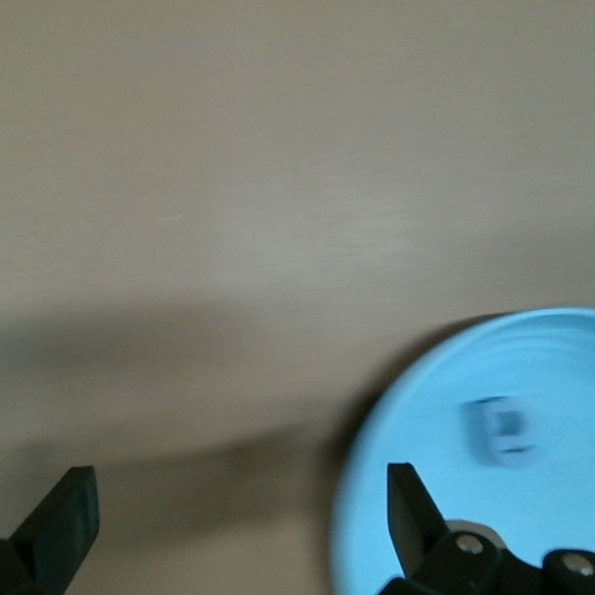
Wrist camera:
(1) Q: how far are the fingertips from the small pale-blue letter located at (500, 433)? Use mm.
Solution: 129
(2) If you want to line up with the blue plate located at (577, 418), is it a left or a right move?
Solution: right
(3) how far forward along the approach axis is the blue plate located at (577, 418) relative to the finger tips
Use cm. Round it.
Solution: 7
